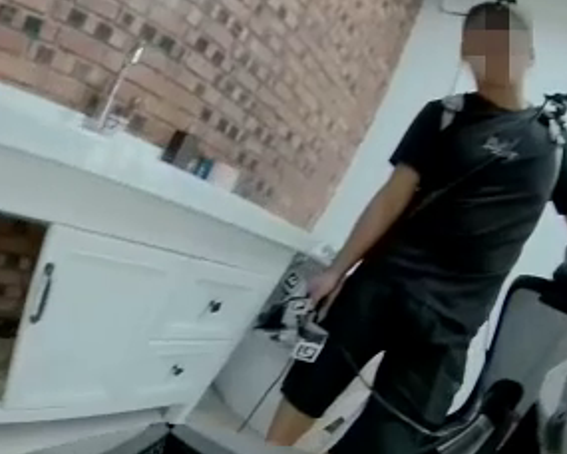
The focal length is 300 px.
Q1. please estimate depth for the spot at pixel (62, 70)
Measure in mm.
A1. 611 mm

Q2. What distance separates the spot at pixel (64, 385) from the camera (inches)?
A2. 18.3 in

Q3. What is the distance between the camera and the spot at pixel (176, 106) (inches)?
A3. 35.9 in

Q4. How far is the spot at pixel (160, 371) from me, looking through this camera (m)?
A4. 0.676 m

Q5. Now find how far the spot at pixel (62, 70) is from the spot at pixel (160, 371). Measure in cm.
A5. 84.2 cm

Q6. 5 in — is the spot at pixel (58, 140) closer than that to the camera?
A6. No

